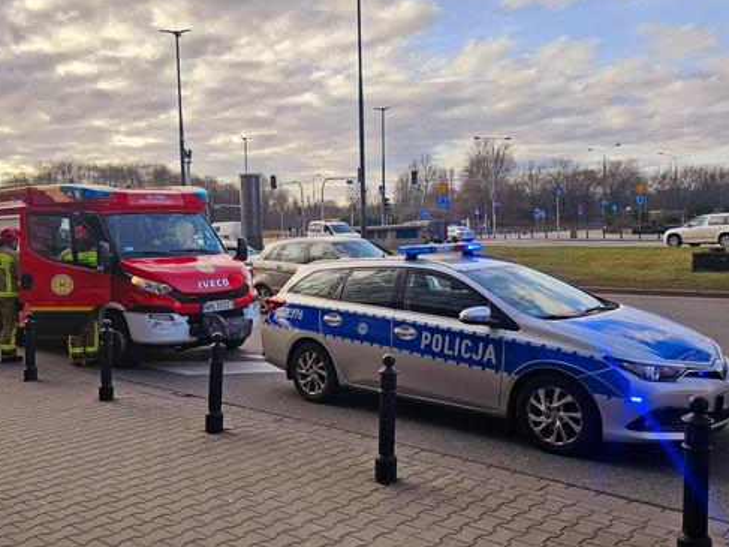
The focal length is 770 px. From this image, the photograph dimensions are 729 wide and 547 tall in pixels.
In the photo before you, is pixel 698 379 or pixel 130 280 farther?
pixel 130 280

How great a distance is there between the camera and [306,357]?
7.89m

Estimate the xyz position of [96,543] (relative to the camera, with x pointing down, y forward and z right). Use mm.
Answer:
(1518, 4278, -1510)

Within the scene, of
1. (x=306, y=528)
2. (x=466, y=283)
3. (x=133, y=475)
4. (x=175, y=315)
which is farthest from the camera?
(x=175, y=315)

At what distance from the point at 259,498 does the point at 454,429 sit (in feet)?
7.59

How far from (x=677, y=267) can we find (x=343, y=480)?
19.9 m

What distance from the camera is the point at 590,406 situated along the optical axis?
5.74 meters

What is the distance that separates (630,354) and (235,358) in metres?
6.16

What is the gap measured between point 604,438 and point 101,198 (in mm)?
7500

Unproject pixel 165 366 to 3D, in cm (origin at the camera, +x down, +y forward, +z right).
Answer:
(124, 1020, -267)

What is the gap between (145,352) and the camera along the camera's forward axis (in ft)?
37.4

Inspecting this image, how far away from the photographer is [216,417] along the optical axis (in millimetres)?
6545

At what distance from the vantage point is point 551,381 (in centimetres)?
590

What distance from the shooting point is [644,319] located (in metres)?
6.45

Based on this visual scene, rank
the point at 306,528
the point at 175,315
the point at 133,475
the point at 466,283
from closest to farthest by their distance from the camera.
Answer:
the point at 306,528, the point at 133,475, the point at 466,283, the point at 175,315

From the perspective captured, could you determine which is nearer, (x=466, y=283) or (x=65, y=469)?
(x=65, y=469)

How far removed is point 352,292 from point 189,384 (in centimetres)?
260

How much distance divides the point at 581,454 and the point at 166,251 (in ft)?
22.1

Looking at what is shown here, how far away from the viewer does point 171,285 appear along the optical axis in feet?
31.7

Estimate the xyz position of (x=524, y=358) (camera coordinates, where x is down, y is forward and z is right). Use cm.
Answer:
(67, 604, 125)

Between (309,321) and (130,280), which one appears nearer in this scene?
(309,321)

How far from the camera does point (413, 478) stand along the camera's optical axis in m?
5.32

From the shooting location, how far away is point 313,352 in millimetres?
7826
